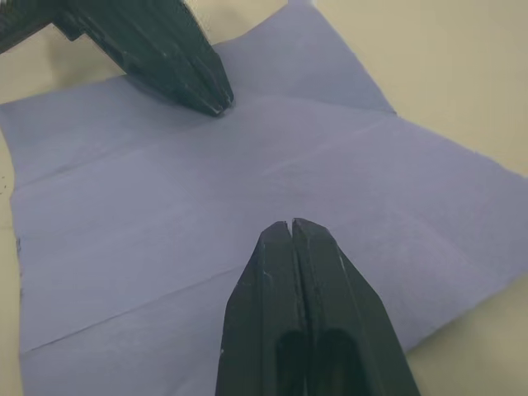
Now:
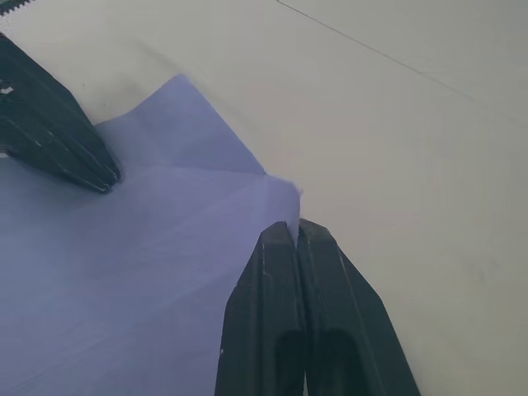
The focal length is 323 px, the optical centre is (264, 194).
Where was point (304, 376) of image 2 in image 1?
on the gripper
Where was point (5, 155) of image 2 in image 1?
[119, 71]
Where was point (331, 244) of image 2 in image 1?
on the gripper
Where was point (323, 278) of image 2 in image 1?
on the gripper
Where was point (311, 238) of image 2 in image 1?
on the gripper
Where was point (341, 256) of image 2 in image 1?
on the gripper
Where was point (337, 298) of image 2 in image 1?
on the gripper
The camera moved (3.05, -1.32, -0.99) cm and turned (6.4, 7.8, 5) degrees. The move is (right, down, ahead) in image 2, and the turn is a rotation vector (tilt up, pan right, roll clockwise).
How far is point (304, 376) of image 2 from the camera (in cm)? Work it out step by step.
Same point in image 1: it moves with the camera, so can't triangulate
Estimated depth ~ 6.2 cm
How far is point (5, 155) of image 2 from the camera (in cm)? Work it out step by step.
Same point in image 1: (119, 71)
Lens distortion: too large to triangulate
Estimated depth ~ 13.6 cm
